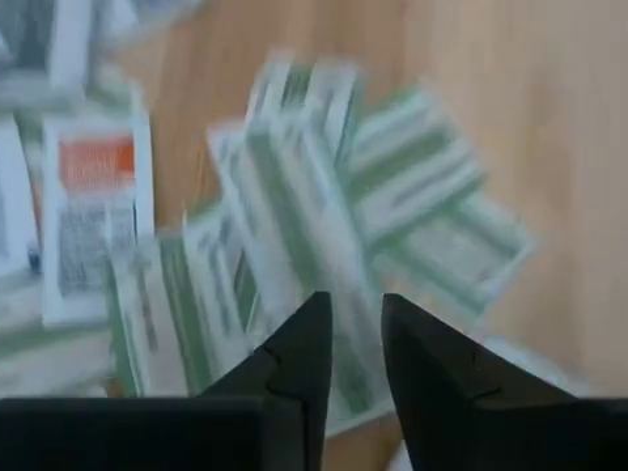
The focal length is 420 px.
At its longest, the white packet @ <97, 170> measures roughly six centimetres.
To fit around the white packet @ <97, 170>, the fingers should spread three centimetres.
